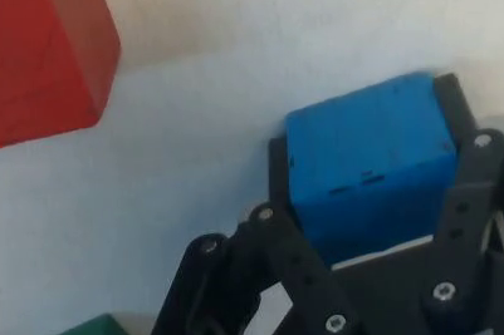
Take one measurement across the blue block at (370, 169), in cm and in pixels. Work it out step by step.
Real size ≈ 4.9 cm
Edges: (288, 197), (454, 142)
Size in the image = sqrt((454 - 288)^2 + (197 - 142)^2) = 175 px
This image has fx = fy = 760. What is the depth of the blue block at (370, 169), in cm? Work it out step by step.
Distance from the camera = focal length * real size / size in the image = 760 * 4.9 / 175 = 21.3 cm
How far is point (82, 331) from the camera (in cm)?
31.0
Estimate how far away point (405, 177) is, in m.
0.22
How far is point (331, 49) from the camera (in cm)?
24.6
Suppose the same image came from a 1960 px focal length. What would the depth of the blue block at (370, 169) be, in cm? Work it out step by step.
Distance from the camera = focal length * real size / size in the image = 1960 * 4.9 / 175 = 54.9 cm
